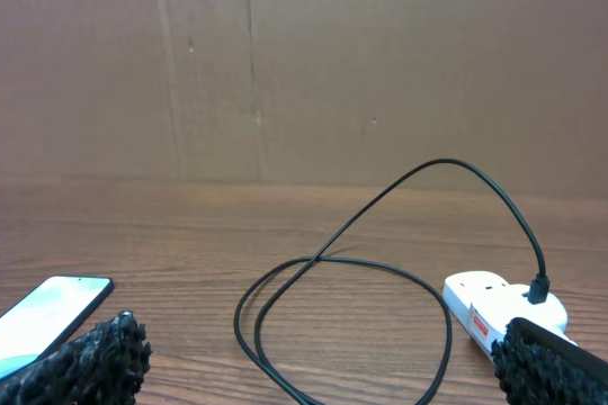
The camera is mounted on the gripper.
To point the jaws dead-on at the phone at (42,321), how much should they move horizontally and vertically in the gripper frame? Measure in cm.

26.7 centimetres to the left, then 17.0 centimetres down

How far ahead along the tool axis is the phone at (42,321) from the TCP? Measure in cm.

18.6 centimetres

